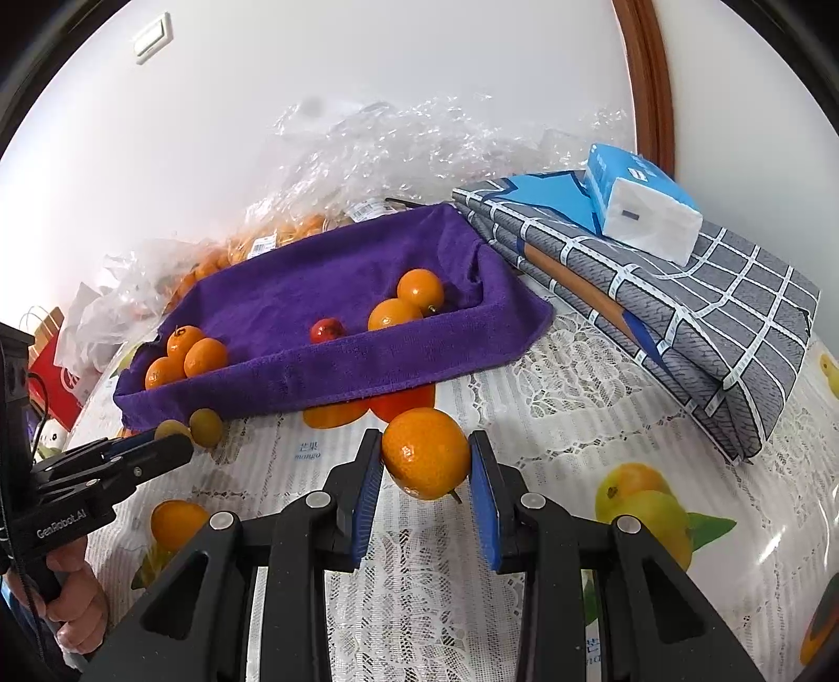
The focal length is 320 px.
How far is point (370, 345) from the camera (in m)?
0.170
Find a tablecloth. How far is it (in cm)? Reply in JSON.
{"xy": [567, 418], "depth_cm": 15.0}
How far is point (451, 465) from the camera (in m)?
0.102
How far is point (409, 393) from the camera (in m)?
0.184
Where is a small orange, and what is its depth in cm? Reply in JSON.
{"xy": [427, 452], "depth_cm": 10.1}
